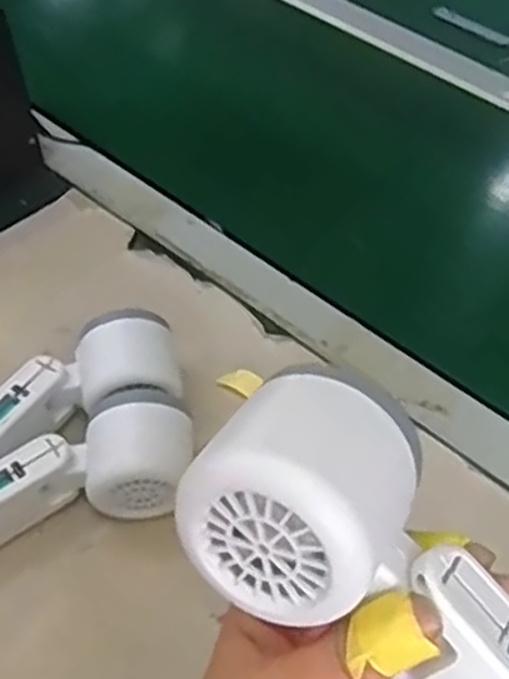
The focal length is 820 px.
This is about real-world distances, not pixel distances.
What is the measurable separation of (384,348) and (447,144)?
1.791 ft

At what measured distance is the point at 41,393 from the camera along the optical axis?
1.622ft

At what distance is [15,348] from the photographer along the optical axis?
0.561 m

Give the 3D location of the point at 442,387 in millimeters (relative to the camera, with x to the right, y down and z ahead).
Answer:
(125, 31, 534)

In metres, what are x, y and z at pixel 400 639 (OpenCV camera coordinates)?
(0.039, 0.080, 0.219)

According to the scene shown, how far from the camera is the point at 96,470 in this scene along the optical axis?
461 mm

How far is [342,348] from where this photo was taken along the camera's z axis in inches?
21.72

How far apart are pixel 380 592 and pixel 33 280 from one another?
1.428 ft

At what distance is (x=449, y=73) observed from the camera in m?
0.788

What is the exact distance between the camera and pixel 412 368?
544 millimetres

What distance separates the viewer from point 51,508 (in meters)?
0.486

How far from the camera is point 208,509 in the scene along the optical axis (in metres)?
0.227

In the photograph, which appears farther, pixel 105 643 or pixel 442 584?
pixel 105 643

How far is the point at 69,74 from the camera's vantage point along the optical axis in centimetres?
131.3

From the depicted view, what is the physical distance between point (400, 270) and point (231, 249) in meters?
0.496

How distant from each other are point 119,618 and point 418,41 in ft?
2.038

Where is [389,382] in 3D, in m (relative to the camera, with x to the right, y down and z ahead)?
(0.090, 0.028, 0.537)

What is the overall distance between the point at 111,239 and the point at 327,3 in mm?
427
